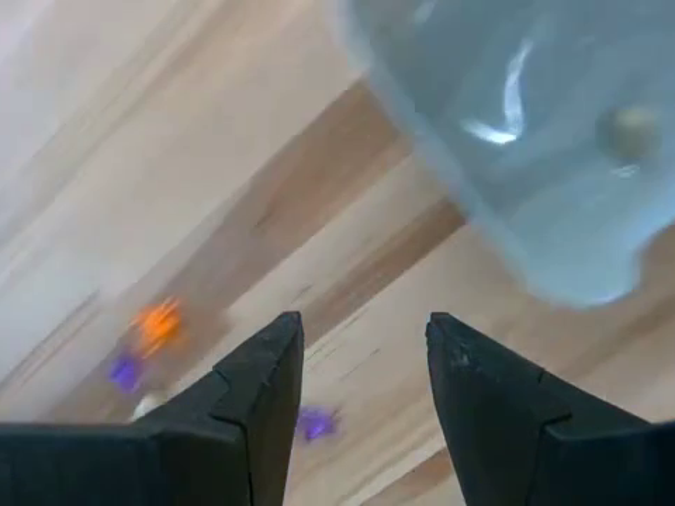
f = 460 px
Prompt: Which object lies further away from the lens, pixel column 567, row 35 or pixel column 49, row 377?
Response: pixel column 49, row 377

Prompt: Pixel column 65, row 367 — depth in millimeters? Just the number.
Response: 261

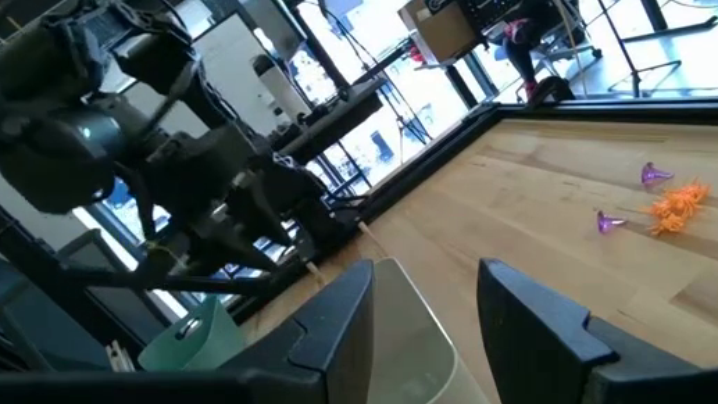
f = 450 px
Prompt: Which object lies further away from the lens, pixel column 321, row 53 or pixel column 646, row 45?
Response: pixel column 646, row 45

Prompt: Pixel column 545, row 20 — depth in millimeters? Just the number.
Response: 2430

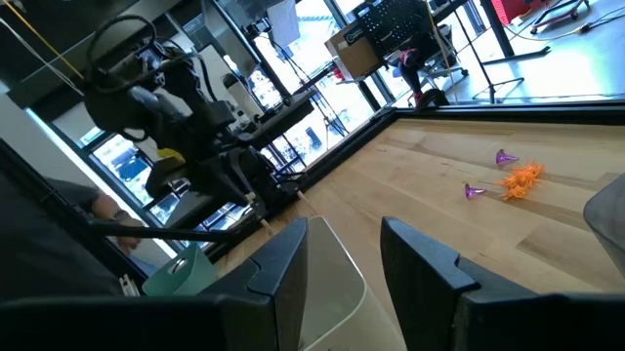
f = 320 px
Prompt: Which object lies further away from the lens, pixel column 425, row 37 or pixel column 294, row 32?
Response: pixel column 294, row 32

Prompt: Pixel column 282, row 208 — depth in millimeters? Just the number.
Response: 765

